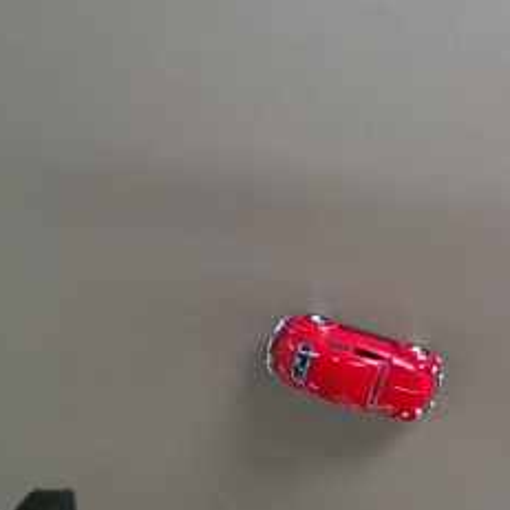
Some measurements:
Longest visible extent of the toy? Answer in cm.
11
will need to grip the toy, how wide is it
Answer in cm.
5
